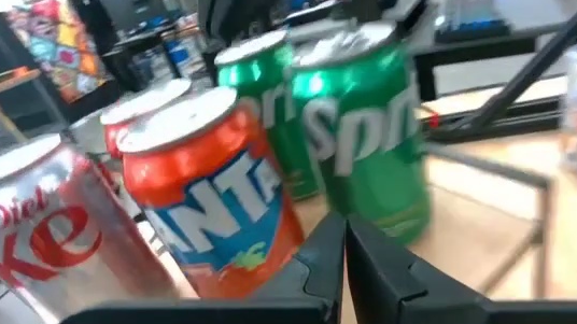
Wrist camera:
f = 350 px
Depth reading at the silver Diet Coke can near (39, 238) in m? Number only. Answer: 0.167
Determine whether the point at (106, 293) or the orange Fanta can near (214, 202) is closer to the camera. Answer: orange Fanta can near (214, 202)
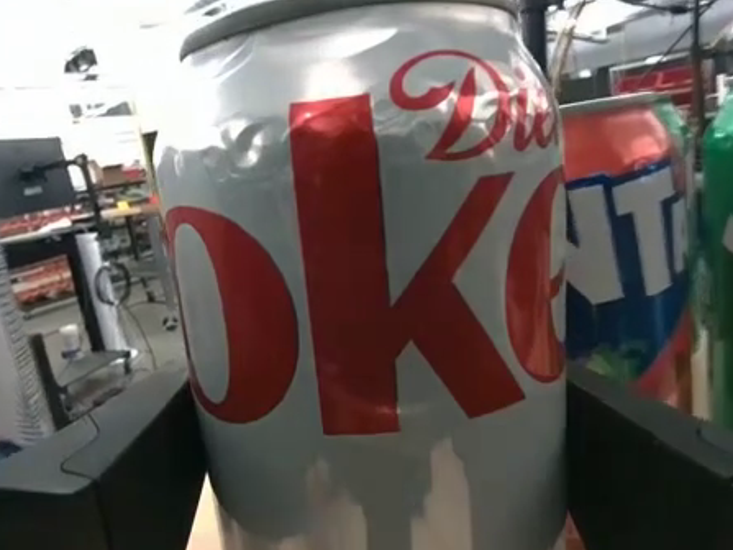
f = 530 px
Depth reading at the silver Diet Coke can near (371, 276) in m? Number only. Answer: 0.064
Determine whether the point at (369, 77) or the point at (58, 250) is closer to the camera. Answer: point at (369, 77)
